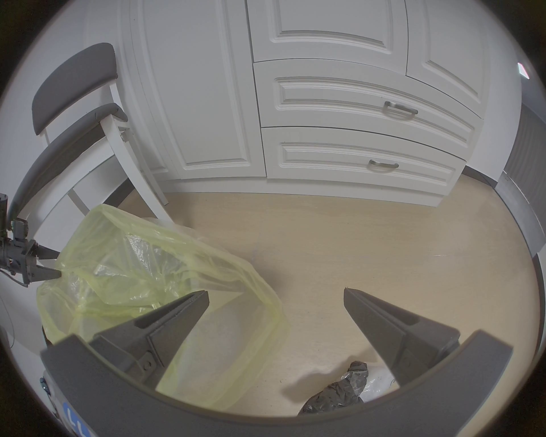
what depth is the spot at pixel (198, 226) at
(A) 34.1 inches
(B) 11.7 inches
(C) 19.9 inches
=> C
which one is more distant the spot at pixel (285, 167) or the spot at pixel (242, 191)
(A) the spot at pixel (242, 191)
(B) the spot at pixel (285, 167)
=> A
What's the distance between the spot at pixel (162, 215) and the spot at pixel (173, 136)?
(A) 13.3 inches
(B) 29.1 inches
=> A
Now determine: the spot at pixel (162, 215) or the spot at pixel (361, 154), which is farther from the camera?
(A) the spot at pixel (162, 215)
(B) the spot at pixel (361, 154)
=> B
